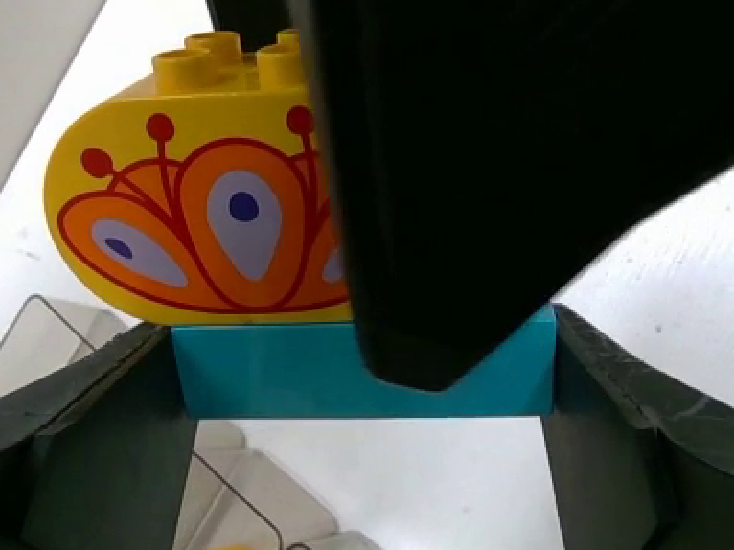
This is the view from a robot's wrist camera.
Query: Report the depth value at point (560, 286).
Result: It's about 7.2 centimetres away.
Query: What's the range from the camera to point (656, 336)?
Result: Around 36.8 centimetres.
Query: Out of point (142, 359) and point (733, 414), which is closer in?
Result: Point (733, 414) is closest.
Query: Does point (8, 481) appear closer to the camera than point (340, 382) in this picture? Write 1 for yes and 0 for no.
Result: 1
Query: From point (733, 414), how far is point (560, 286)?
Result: 3.4 centimetres or so.
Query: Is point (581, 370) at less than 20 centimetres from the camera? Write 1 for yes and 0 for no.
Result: 1
